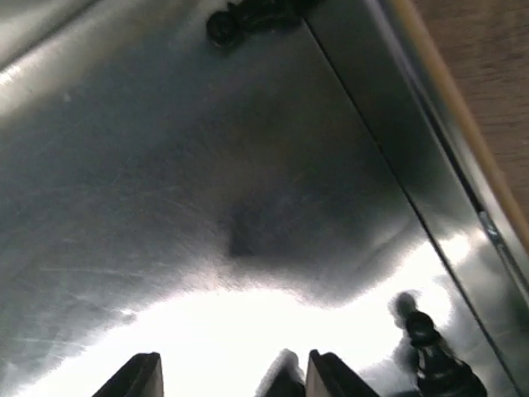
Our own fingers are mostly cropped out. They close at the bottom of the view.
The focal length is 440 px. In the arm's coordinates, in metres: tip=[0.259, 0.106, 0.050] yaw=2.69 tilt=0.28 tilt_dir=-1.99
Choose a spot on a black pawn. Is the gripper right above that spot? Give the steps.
Black pawn: at (450, 387)
Going straight down, the gripper lands at: (235, 319)
Error right in the image ≈ 0.059 m
Error up in the image ≈ -0.014 m
Image right, in the arm's axes = (cos(yaw), sin(yaw)) = (cos(2.69), sin(2.69)) = (-0.900, 0.436)
Image up, in the arm's axes = (-sin(yaw), cos(yaw)) = (-0.436, -0.900)
Move = error right · image right + error up · image up = 0.059 · (-0.900, 0.436) + (-0.014) · (-0.436, -0.900) = (-0.047, 0.038) m
Target = tip + move = (0.259, 0.106) + (-0.047, 0.038) = (0.212, 0.144) m
Distance to move = √((-0.047)² + 0.038²) = 0.060 m
Lined up (within 0.02 m)? 0.060 ≥ 0.02, so no
